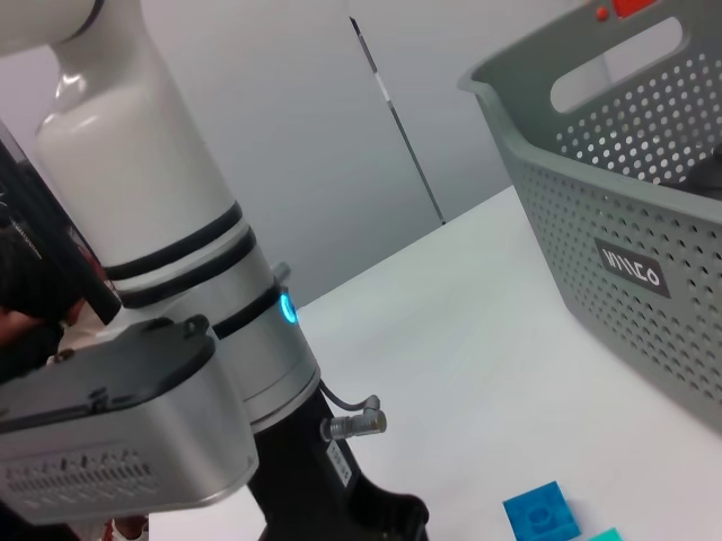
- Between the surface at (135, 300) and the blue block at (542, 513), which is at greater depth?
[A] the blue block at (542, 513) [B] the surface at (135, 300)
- A
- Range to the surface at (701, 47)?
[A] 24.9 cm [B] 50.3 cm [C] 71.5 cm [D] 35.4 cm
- B
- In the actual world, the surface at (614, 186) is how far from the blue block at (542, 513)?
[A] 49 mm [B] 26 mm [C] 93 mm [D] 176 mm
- D
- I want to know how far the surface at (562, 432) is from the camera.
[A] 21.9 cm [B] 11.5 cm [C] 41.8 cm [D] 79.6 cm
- C
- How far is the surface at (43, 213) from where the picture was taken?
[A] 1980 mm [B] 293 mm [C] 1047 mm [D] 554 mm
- C
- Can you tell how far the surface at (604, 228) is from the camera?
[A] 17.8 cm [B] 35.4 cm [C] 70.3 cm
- B
